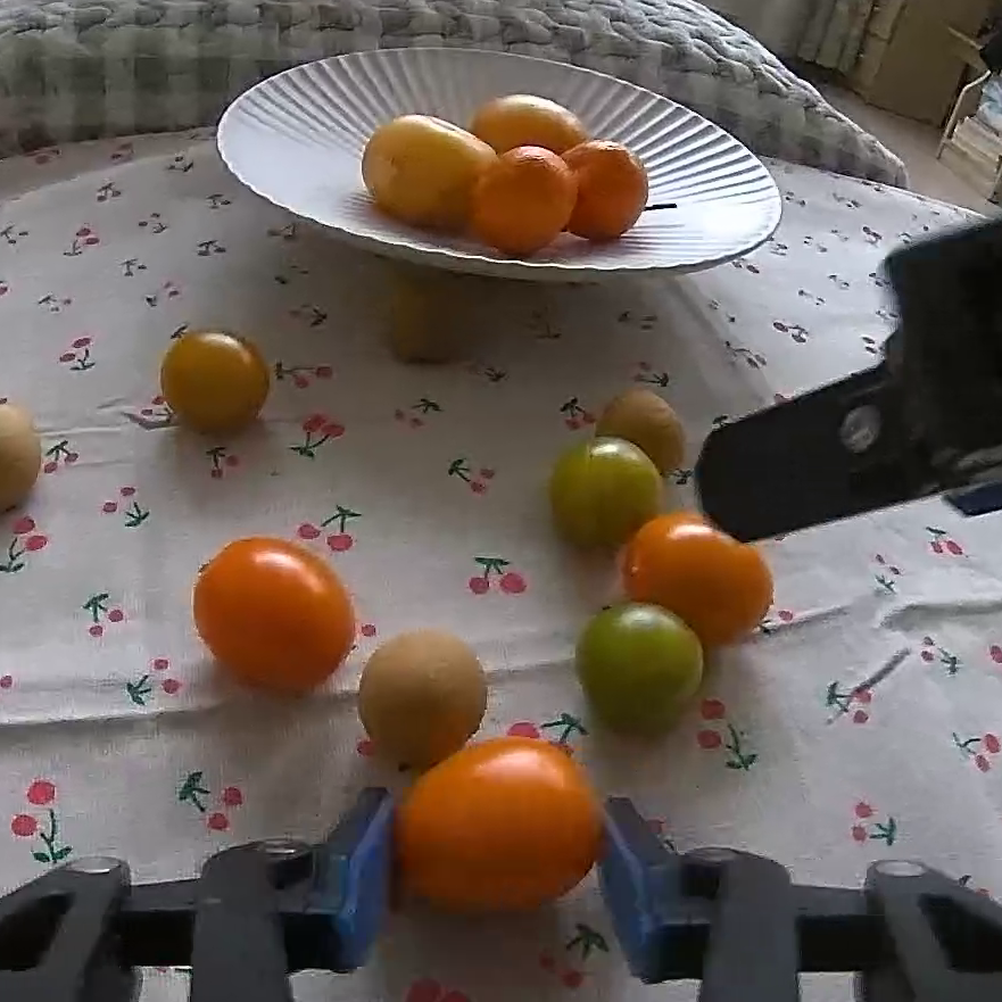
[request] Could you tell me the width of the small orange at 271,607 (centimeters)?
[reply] 3.5 centimeters.
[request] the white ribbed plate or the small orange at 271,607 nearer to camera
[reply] The small orange.
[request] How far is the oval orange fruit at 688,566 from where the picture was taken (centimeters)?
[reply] 18.6 centimeters.
